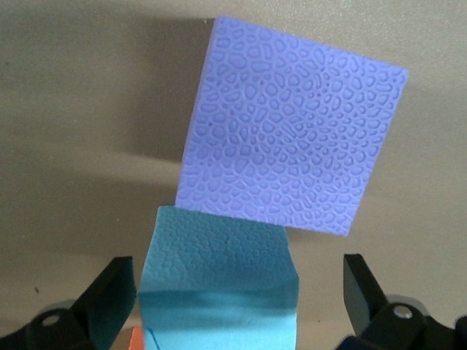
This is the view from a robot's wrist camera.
Prompt: Aligning with the purple block at (289, 139). Lateral correction? Vertical correction?
Response: right: 0.018 m, up: 0.065 m

